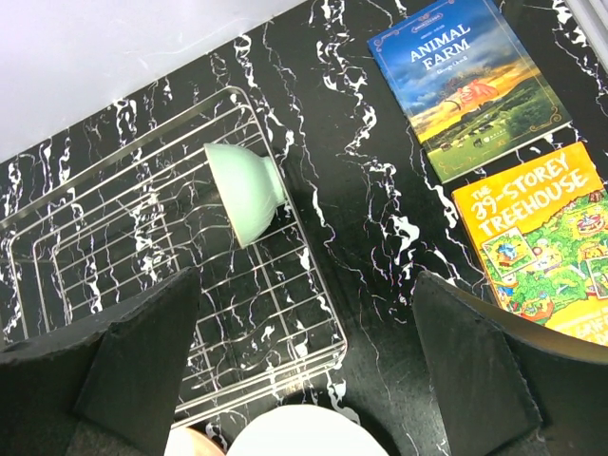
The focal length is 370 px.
Quick one: depth of pixel x=550, y=435? Use inches. 2.6
Pixel x=228, y=46 closer than 40 inches to the lens? Answer yes or no. Yes
Estimate the camera's range to pixel x=84, y=269. Use inches. 21.9
Judging from the image, how far is pixel x=550, y=435 from pixel x=511, y=344? Use inches. 0.7
Give the depth of pixel x=444, y=186 relative to the camera. Use inches. 16.8
Depth to pixel x=433, y=302, please. Use inches. 5.0
From the camera, how far is pixel x=511, y=344? Use inches. 3.1
Check: pixel x=265, y=59 nearer than 40 inches to camera? Answer yes or no. Yes
